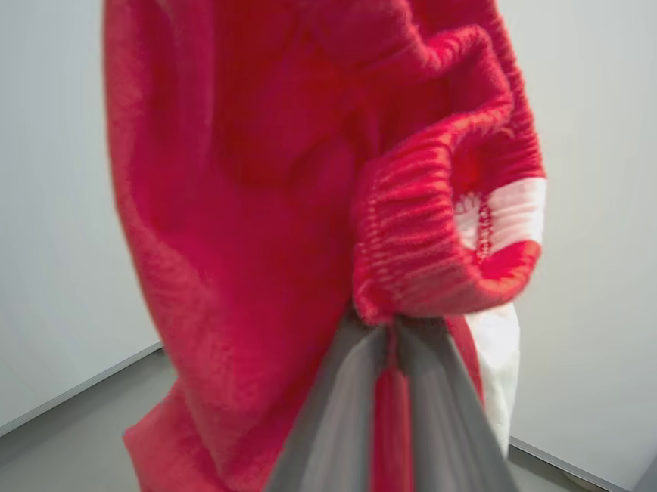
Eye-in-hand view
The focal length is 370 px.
The camera sees the surface at 627,270 at a depth of 509mm.
The camera sees the pale wall at 651,116 at a depth of 447mm.
The camera sees the surface at 138,391 at a depth of 858mm.
